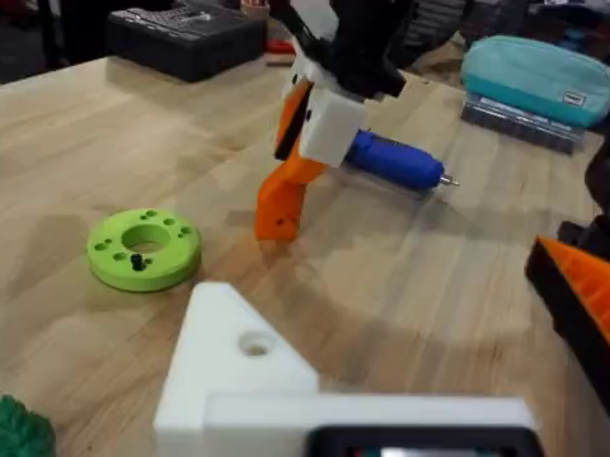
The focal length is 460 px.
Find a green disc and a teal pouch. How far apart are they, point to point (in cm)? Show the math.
Green disc: at (158, 255), depth ≈ 37.0 cm
Teal pouch: at (533, 75), depth ≈ 73.9 cm
Offset across the image ≈ 54.4 cm
Depth offset = 73.9 - 37.0 = 36.9 cm
Total distance = sqrt(offset across the image^2 + depth offset^2) = sqrt(54.4^2 + 36.9^2) = 65.7 cm
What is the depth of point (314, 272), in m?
0.42
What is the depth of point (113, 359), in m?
0.31
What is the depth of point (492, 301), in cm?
43.2
